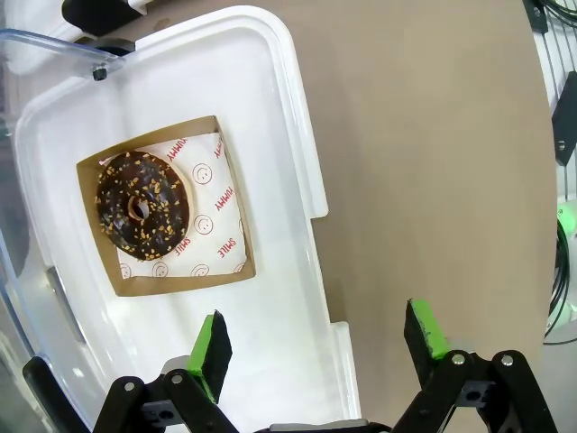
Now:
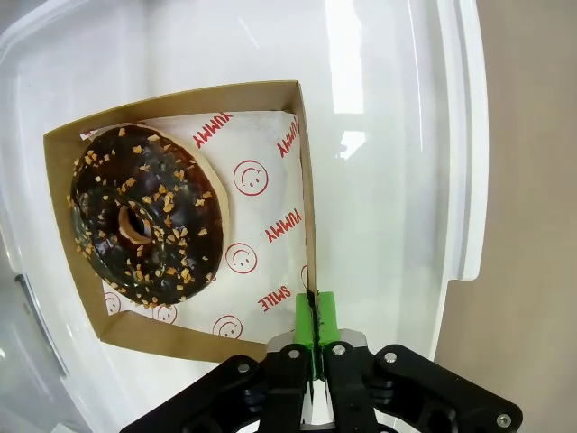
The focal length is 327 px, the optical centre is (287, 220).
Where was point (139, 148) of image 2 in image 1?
[138, 161]
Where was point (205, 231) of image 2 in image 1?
[178, 202]
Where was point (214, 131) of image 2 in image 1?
[178, 150]
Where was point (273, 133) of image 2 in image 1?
[211, 145]
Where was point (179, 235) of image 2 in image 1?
[164, 205]
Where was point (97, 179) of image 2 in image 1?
[116, 181]
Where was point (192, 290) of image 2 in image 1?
[174, 241]
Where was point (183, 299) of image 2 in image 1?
[170, 248]
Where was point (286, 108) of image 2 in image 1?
[215, 131]
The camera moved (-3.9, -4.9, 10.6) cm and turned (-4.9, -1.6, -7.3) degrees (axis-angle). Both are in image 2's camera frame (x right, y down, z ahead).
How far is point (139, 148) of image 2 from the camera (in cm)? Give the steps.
Match in image 1: (138, 161)
Lens distortion: too large to triangulate
Depth ~ 13.2 cm
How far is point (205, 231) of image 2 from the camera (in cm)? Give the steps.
Match in image 1: (178, 202)
Lens distortion: small
Without the rotation = (178, 202) rotated by (4.9, 1.6, 7.3) degrees = (192, 161)
Disparity in y = 161 - 231 = -70 px
Pixels from centre = 161 - 220 = -59 px
Depth = (focal length * move down - pixels from centre * move ahead) / disparity = (327 * (-4.9) - (-59) * 10.6) / (-70) = (-1602.3 - (-625.4)) / (-70) = -976.9 / (-70) = 14.0 cm
